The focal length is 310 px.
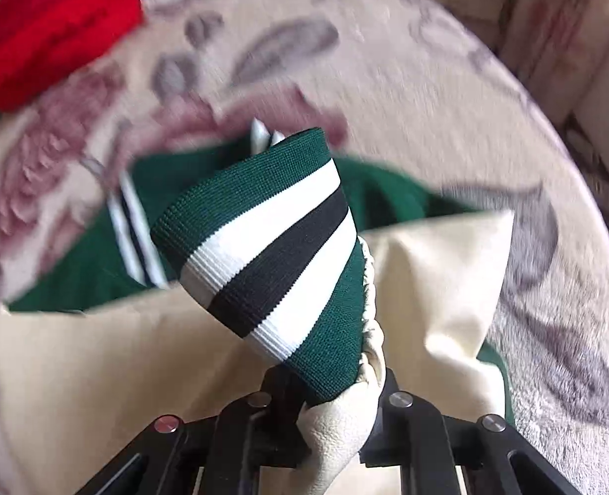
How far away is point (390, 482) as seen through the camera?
0.442 feet

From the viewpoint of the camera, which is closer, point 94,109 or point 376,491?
point 376,491

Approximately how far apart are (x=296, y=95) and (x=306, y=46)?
0.544ft

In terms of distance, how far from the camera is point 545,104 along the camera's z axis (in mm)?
909

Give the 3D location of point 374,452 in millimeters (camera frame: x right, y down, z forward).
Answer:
(17, 51, 62)

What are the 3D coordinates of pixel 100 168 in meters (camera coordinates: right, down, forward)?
(-0.323, -0.126, 0.389)

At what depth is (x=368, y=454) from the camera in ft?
0.206

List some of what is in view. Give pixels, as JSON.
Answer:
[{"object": "red garment", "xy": [58, 19]}]

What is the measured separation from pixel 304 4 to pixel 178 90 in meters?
0.418

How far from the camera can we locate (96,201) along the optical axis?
36.1 centimetres

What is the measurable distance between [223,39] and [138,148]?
32.6cm

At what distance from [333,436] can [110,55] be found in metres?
0.941

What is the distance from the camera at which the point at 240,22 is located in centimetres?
55.9

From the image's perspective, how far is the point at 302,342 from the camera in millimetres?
67

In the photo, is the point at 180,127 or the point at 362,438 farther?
the point at 180,127

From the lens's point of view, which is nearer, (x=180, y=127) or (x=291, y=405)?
(x=291, y=405)

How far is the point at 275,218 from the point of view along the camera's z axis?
2.78 inches

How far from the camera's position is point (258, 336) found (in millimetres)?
61
